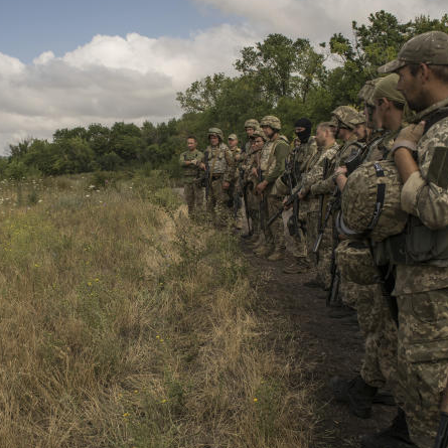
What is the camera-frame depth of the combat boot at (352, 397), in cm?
289.1
